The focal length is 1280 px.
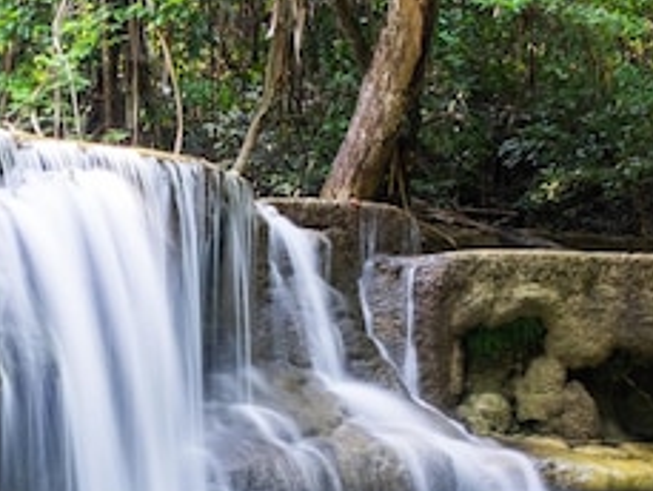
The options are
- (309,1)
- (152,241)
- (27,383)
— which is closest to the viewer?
(27,383)

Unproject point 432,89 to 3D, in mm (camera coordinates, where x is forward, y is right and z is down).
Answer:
(16591, 1279, -1938)

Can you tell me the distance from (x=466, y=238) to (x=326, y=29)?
3.23 meters

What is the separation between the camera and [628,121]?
15382 mm

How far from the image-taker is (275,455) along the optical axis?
9717 millimetres

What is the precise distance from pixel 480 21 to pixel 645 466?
6128 mm

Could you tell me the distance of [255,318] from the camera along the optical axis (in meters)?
11.2

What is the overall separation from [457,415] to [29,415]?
4448mm

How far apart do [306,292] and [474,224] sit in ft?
13.2

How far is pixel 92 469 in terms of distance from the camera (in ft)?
28.6

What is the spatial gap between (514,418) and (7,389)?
5.12 meters

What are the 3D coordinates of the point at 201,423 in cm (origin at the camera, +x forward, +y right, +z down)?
(990, -97, 139)

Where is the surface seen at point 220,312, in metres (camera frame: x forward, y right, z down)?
(10.89, -0.90, 0.57)

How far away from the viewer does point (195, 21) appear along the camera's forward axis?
15697 mm

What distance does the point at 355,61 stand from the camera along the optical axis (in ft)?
53.1

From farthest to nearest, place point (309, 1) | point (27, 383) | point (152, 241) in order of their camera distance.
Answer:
1. point (309, 1)
2. point (152, 241)
3. point (27, 383)

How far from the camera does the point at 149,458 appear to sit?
30.2 feet

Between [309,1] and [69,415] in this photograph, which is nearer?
[69,415]

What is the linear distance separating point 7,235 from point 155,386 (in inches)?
66.9

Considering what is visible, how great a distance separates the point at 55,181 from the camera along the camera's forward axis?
9.44 metres

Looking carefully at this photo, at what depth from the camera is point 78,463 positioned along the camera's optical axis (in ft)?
28.4
